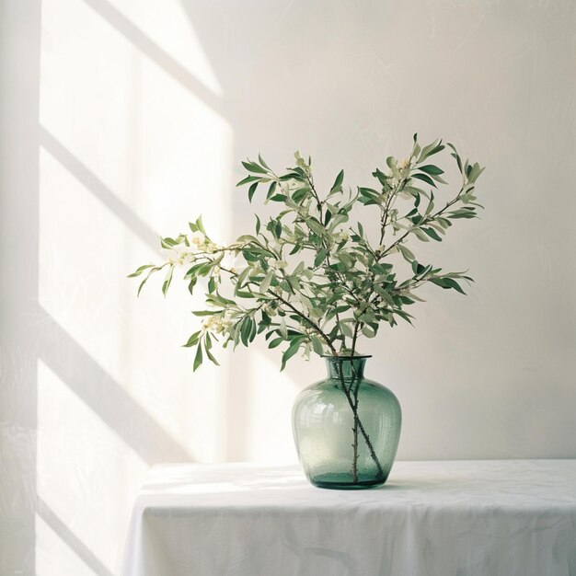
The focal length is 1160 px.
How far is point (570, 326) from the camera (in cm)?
261.0
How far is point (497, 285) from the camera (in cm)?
260.2
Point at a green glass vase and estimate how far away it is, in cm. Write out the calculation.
Pixel: (346, 427)
Edges: (345, 357), (348, 489)
Size in pixels = √((348 - 345)² + (489 - 357)²) = 132 px
True size ≈ 24.7 cm
Distance from the camera = focal length · true size / size in pixels = 1160 · 24.7 / 132 = 217.1 cm
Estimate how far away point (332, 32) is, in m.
2.605
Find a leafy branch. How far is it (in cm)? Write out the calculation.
Pixel: (321, 256)
Edges: (139, 292), (476, 198)
Size in pixels = √((476 - 139)² + (292 - 198)²) = 350 px
True size ≈ 66.8 cm
Distance from the camera = focal length · true size / size in pixels = 1160 · 66.8 / 350 = 221.4 cm
